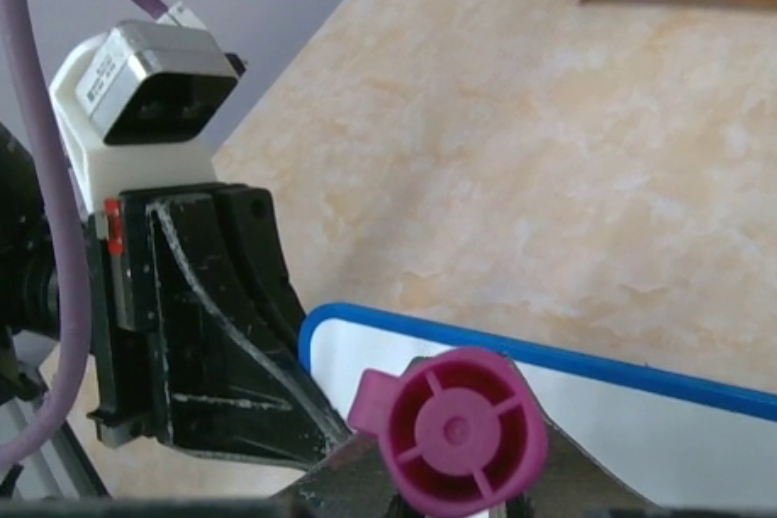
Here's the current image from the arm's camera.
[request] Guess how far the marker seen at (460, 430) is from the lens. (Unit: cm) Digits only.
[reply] 7.5
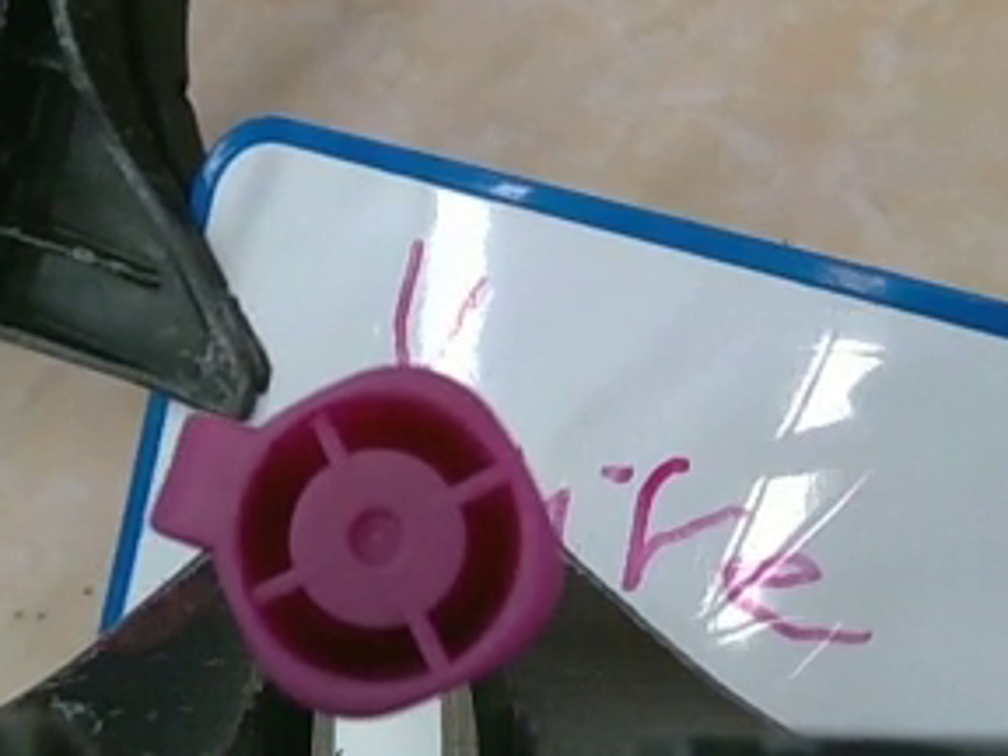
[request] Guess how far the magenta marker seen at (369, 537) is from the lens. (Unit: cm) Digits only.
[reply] 7.5
